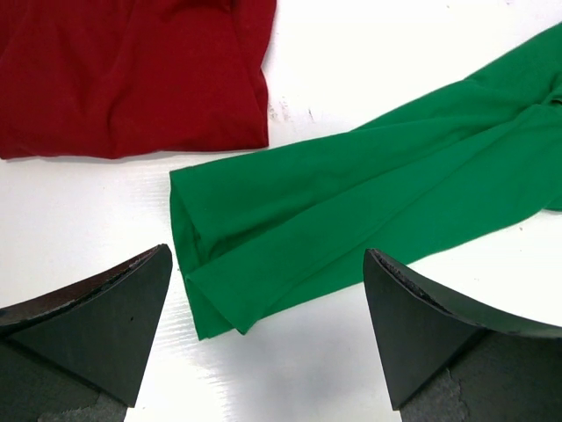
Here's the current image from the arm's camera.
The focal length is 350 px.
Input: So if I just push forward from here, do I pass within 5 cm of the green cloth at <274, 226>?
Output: no
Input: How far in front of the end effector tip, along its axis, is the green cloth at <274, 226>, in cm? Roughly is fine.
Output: 11 cm
